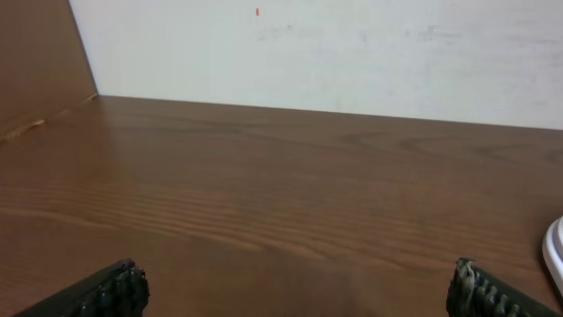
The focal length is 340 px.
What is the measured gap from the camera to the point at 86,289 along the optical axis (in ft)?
0.256

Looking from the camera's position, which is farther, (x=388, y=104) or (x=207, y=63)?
(x=207, y=63)

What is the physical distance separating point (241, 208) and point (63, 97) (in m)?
0.466

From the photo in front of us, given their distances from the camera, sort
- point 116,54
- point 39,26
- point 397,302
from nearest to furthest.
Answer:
point 397,302 < point 39,26 < point 116,54

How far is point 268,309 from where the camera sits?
27.1cm

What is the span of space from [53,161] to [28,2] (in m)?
0.284

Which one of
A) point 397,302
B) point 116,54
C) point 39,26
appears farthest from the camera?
point 116,54

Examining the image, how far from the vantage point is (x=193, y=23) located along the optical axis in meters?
0.599

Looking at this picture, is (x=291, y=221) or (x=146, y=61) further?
(x=146, y=61)

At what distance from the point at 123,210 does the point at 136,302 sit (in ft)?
1.045

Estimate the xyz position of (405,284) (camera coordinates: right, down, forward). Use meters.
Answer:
(0.108, 0.109, 0.286)

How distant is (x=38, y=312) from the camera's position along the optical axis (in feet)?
0.220

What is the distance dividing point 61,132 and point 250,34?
13.70 inches

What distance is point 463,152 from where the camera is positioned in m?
0.478

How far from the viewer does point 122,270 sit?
93 mm

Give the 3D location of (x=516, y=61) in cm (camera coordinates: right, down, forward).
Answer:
(36.4, -15.1, 50.2)

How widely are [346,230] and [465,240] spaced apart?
0.119 m

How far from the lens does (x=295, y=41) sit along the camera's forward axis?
1.872 feet

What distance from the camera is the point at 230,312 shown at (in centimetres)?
27.1

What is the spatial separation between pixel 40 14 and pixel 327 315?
65.4cm

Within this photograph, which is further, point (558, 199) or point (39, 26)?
point (39, 26)

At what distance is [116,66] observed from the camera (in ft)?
2.226

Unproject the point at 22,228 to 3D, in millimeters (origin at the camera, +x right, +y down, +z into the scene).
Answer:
(-269, 73, 367)
